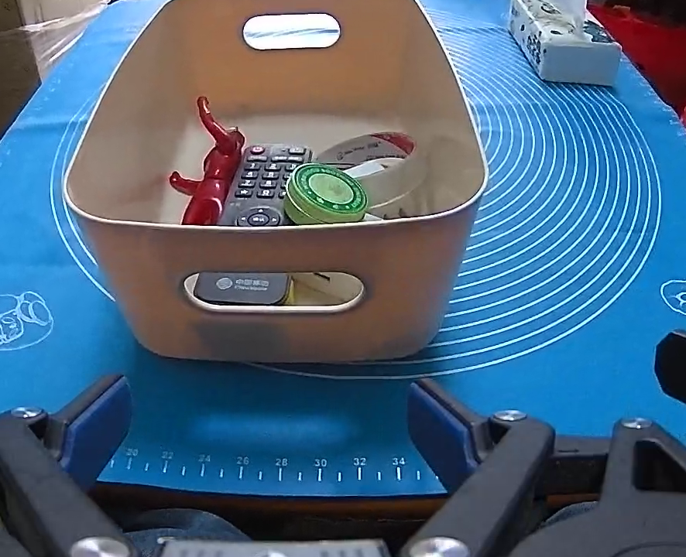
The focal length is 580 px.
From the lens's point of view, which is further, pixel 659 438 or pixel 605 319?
pixel 605 319

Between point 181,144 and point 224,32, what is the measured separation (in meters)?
0.105

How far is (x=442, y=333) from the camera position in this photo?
13.46 inches

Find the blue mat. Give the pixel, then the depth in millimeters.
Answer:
[581, 207], 424 millimeters

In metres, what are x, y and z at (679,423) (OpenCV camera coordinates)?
(0.203, 0.088, 0.297)

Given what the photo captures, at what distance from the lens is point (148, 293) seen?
26.6cm

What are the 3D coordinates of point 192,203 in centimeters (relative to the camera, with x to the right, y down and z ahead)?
(-10.0, -5.0, 37.3)

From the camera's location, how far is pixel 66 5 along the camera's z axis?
1049 millimetres

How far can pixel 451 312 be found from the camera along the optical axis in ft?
1.158

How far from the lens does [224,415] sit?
0.301m

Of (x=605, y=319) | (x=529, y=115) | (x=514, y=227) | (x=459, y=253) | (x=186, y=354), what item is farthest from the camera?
(x=529, y=115)

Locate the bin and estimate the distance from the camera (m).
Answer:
[272, 300], 0.301 m

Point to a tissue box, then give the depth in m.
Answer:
(566, 41), 0.525 m

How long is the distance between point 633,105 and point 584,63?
0.223ft

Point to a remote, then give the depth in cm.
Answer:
(264,188), 36.7 cm

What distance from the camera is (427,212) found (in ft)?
1.290

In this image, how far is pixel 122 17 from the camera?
68.6 centimetres

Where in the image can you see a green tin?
(324, 197)

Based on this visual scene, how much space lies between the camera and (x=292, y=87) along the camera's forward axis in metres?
0.489

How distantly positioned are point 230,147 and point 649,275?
31.2 cm

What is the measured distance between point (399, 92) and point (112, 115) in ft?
0.826

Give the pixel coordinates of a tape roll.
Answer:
(376, 157)

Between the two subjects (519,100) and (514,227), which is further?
(519,100)
